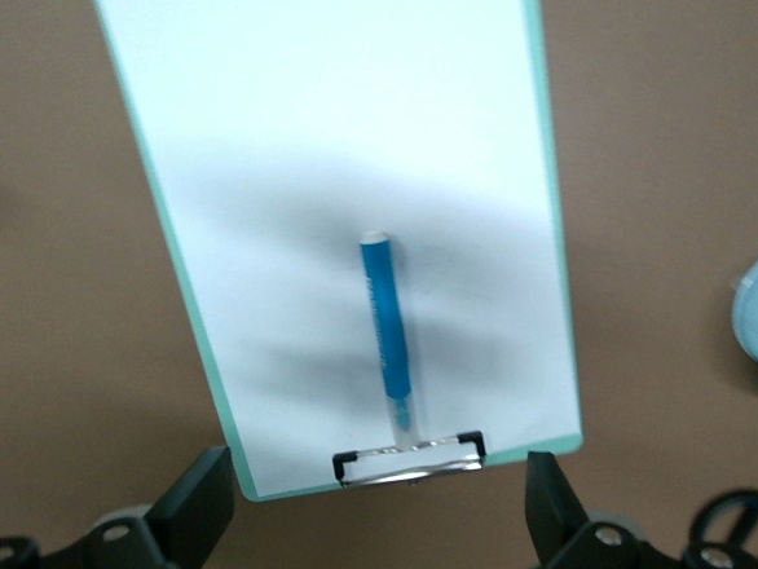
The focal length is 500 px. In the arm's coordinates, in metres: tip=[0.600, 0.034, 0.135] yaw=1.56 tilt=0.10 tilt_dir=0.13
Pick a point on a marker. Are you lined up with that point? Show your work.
Marker: pixel (386, 332)
Going straight down, the gripper lands at: (392, 338)
Gap right in the image ≈ -0.004 m
Gap up in the image ≈ 0.003 m
Image right, in the arm's axes = (cos(yaw), sin(yaw)) = (cos(1.56), sin(1.56)) = (0.011, 1.000)
Image up, in the arm's axes = (-sin(yaw), cos(yaw)) = (-1.000, 0.011)
Move = gap right × image right + gap up × image up = -0.004 × (0.011, 1.000) + 0.003 × (-1.000, 0.011) = (-0.003, -0.004) m
Goal = tip + move = (0.600, 0.034) + (-0.003, -0.004) = (0.597, 0.030) m
Distance to move = √((-0.003)² + (-0.004)²) = 0.005 m
Lined up (within 0.02 m)? 0.005 < 0.02, so yes
